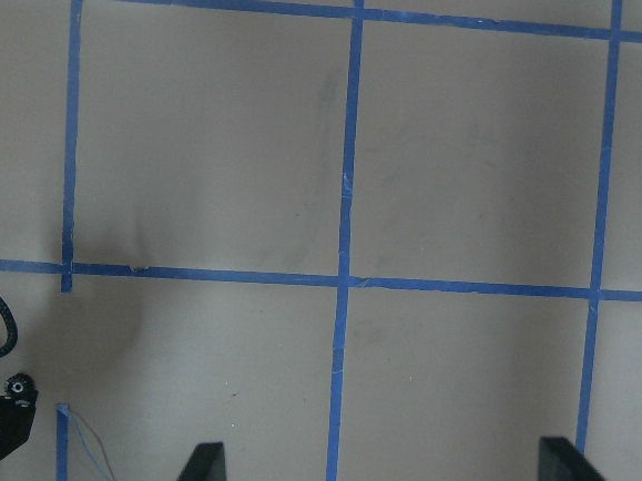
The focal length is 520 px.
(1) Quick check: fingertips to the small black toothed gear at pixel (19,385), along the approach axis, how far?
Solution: 28.6cm
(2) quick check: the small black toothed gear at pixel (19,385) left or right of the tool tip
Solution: left
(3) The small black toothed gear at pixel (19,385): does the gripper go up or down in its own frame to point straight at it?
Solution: down
